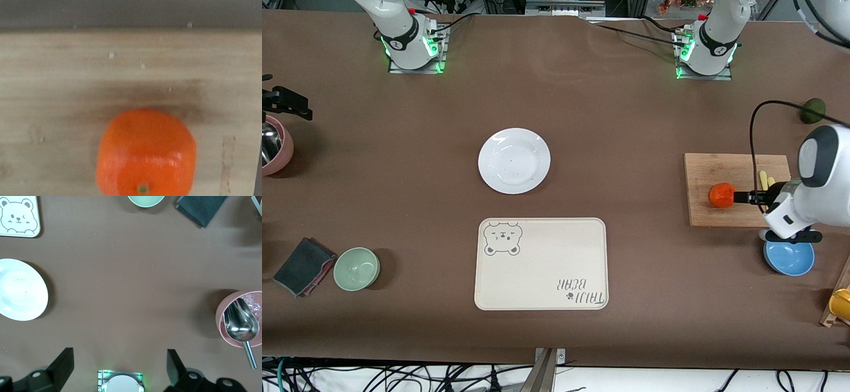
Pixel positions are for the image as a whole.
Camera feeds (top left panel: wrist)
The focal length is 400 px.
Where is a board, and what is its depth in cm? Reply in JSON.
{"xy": [51, 107], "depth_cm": 30.4}
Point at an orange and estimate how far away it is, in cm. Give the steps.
Location: (147, 161)
Edge pixels: (98, 153), (195, 170)
Size in the image = sqrt((195 - 98)^2 + (170 - 153)^2) = 98 px
Physical size: about 6.9 cm
Depth = focal length * physical size / size in the image = 400 * 6.9 / 98 = 28.2 cm
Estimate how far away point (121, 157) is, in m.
0.262
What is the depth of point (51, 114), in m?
0.307
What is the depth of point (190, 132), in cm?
31.5
